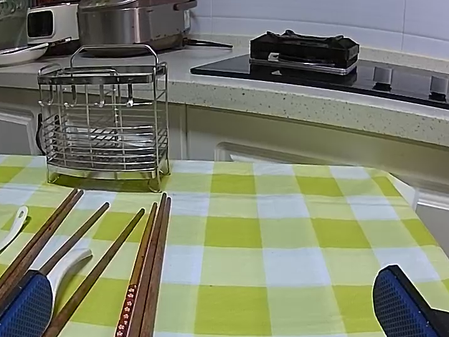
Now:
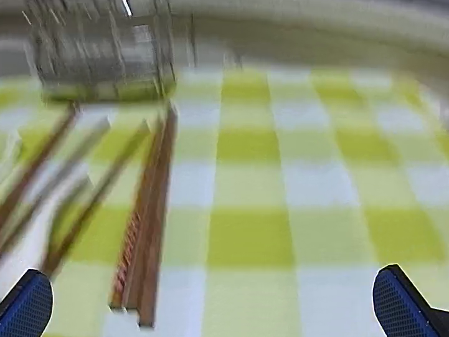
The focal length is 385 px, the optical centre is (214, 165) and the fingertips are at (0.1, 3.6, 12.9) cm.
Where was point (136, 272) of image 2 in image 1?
[133, 331]
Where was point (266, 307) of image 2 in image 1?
out of view
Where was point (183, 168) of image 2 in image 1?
[175, 249]
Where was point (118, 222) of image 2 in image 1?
[116, 291]
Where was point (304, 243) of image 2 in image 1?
[280, 316]
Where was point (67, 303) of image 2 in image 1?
out of view
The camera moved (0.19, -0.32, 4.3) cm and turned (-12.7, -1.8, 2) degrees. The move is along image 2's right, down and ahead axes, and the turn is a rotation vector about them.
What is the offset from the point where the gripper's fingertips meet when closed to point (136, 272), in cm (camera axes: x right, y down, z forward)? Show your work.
In image 1: (133, 331)
Lens distortion: too large to triangulate
Estimated depth ≈ 23.5 cm
Right of the camera ≈ -4.9 cm
Down from the camera ≈ 6.8 cm
Offset = (right, down, depth) − fingertips = (-4.9, 6.8, 23.5) − (0.1, 3.6, 12.9) = (-5.0, 3.2, 10.6) cm
Between the fingers? no
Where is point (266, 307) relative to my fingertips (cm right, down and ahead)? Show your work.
In image 1: out of view, so can't triangulate
Estimated depth ≈ 21.3 cm
Right of the camera ≈ 3.0 cm
Down from the camera ≈ 8.3 cm
Offset = (right, down, depth) − fingertips = (3.0, 8.3, 21.3) − (0.1, 3.6, 12.9) = (2.9, 4.7, 8.4) cm
Between the fingers? no
